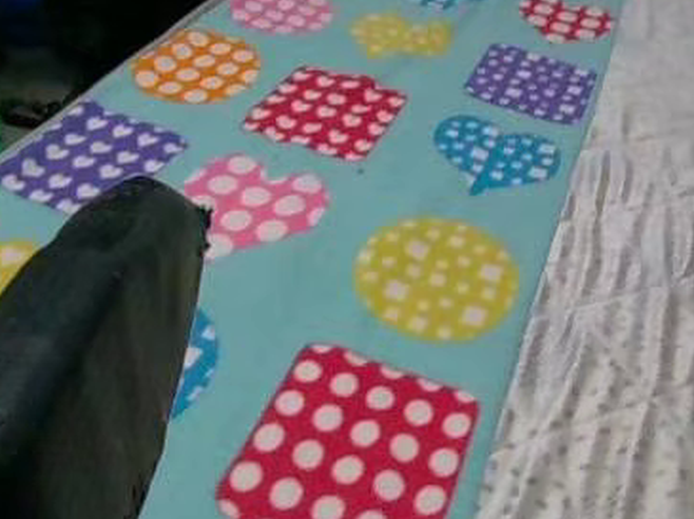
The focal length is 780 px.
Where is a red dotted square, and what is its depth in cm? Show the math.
Position in the image: (348, 462)
Edge pixels: (257, 423), (450, 499)
Size in pixels = √((450 − 257)² + (499 − 423)²) = 207 px
True size ≈ 13.0 cm
Depth = focal length × true size / size in pixels = 780 × 13.0 / 207 = 49.0 cm
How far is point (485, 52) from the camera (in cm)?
90.4
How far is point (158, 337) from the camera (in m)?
0.084
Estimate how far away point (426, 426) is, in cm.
51.2
